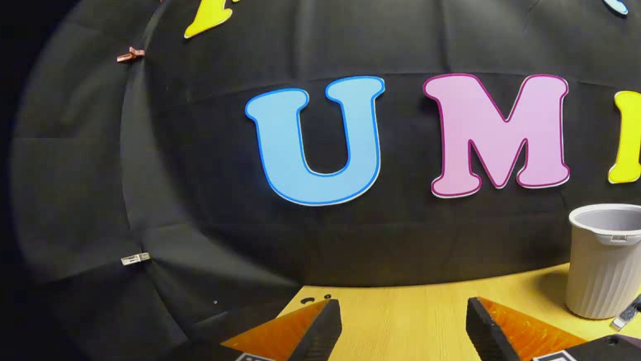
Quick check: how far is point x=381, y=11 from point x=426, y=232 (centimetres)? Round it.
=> Around 59 cm.
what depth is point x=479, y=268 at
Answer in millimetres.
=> Somewhere near 546 mm.
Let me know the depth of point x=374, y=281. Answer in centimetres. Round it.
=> Estimated at 64 cm.
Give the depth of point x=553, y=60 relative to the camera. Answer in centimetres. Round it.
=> The depth is 37 cm.
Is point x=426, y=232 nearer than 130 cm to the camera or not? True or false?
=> True
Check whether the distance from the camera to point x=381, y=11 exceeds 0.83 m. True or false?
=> False
